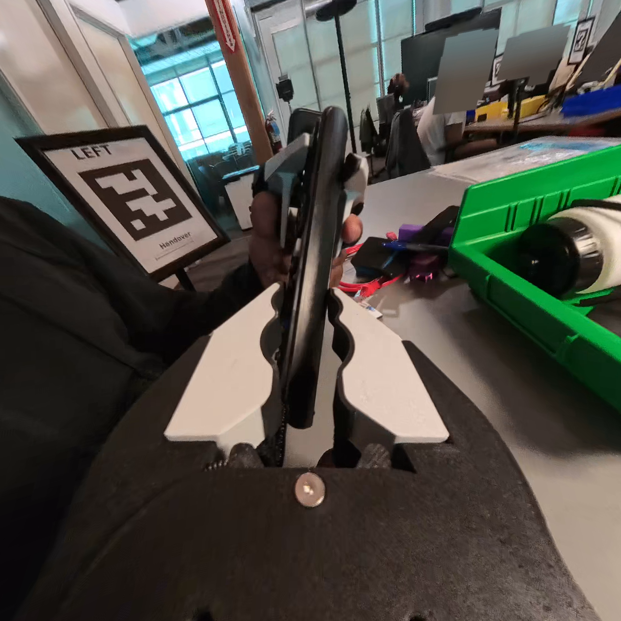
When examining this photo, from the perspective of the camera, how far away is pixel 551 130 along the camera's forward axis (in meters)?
1.804

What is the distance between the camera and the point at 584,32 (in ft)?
7.440

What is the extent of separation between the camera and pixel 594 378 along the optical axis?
145 mm

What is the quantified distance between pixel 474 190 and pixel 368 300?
14.5 centimetres

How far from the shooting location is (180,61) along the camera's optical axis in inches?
152.96

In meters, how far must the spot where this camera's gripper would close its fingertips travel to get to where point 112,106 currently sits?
3.554

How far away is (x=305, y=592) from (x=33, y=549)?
220 millimetres

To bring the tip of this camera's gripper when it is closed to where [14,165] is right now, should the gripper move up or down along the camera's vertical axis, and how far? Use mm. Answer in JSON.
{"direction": "up", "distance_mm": 907}

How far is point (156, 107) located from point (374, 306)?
4530 mm

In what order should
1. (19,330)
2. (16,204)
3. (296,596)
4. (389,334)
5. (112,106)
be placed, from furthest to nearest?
(112,106) → (16,204) → (19,330) → (389,334) → (296,596)

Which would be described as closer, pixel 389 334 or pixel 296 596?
pixel 296 596

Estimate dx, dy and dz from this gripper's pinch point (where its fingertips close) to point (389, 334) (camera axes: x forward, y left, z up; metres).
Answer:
(-0.054, -0.032, -0.024)

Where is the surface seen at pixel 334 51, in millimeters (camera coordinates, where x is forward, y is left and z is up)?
(4711, -442, 4688)

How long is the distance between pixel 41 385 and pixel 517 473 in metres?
0.278

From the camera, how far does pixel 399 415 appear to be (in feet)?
0.229

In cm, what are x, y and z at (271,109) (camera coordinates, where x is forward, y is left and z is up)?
(462.7, 68.6, 357.0)

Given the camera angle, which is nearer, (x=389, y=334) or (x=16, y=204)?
(x=389, y=334)

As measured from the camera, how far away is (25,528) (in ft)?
0.502

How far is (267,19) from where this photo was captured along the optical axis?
14.132ft

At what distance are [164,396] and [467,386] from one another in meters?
0.200

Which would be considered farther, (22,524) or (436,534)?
(22,524)

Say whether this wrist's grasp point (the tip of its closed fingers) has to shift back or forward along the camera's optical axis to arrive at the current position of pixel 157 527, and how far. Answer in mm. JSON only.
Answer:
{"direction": "back", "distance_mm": 108}

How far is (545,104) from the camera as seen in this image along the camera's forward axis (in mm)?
2122

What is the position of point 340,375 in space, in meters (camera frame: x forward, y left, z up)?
(0.081, -0.009, -0.020)

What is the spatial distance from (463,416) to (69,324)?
1.002 feet

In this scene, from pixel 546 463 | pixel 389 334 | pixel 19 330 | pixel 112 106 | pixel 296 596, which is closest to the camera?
pixel 296 596

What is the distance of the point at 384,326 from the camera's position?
0.103 m
